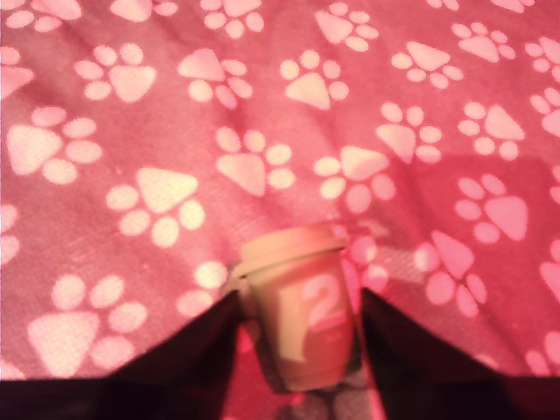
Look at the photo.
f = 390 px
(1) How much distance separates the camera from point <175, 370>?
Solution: 0.081m.
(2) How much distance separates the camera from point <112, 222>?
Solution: 0.138m.
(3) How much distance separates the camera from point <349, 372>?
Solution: 0.111m.
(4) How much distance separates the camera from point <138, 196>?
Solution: 0.144m.
